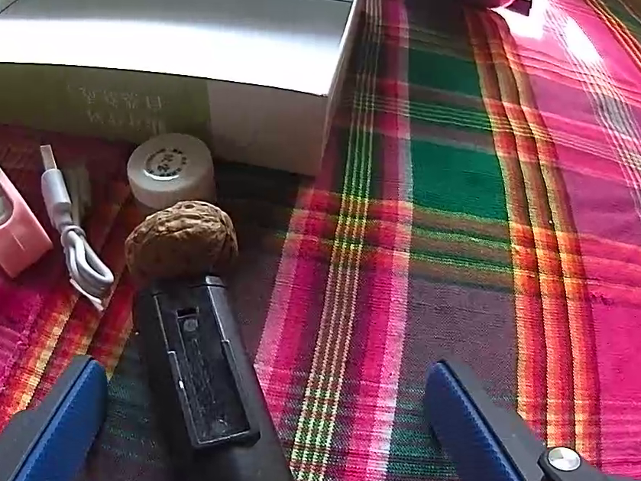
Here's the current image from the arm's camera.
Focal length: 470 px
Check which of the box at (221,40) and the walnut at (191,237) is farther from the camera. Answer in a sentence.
As for the box at (221,40) and the walnut at (191,237), the farther away is the box.
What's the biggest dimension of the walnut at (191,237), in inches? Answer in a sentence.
The object referred to as the walnut at (191,237) is roughly 1.1 inches long.
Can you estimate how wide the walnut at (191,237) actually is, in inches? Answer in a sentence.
The physical width of the walnut at (191,237) comes out to 0.7 inches.
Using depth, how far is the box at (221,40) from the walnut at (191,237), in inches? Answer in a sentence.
From the box at (221,40) to the walnut at (191,237) it is 5.6 inches.
